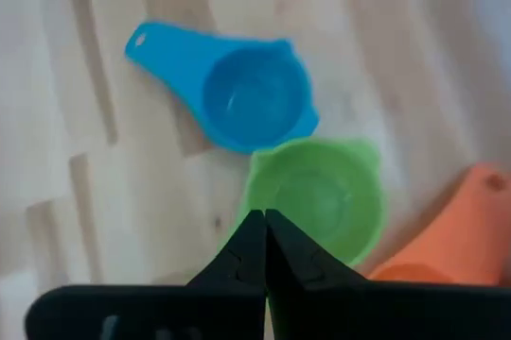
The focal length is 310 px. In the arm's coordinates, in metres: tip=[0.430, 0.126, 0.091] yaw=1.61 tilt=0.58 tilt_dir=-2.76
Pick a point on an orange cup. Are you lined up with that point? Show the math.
Orange cup: at (458, 251)
Going straight down, the gripper lands at: (277, 225)
Gap right in the image: about 0.098 m
Gap up in the image: about -0.015 m
Image right, in the arm's axes = (cos(yaw), sin(yaw)) = (cos(1.61), sin(1.61)) = (-0.039, 0.999)
Image up, in the arm's axes = (-sin(yaw), cos(yaw)) = (-0.999, -0.039)
Move = gap right * image right + gap up * image up = 0.098 * (-0.039, 0.999) + (-0.015) * (-0.999, -0.039) = (0.011, 0.098) m
Target = tip + move = (0.430, 0.126) + (0.011, 0.098) = (0.441, 0.224) m
Length of the move = sqrt(0.011^2 + 0.098^2) = 0.099 m
Lined up (within 0.02 m)? 0.099 >= 0.02, so no
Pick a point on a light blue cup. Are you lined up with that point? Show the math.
Light blue cup: at (237, 78)
Going straight down, the gripper lands at: (277, 225)
Gap right in the image: about -0.022 m
Gap up in the image: about 0.094 m
Image right, in the arm's axes = (cos(yaw), sin(yaw)) = (cos(1.61), sin(1.61)) = (-0.039, 0.999)
Image up, in the arm's axes = (-sin(yaw), cos(yaw)) = (-0.999, -0.039)
Move = gap right * image right + gap up * image up = -0.022 * (-0.039, 0.999) + 0.094 * (-0.999, -0.039) = (-0.093, -0.026) m
Target = tip + move = (0.430, 0.126) + (-0.093, -0.026) = (0.337, 0.100) m
Length of the move = sqrt((-0.093)^2 + (-0.026)^2) = 0.097 m
Lined up (within 0.02 m)? 0.097 >= 0.02, so no
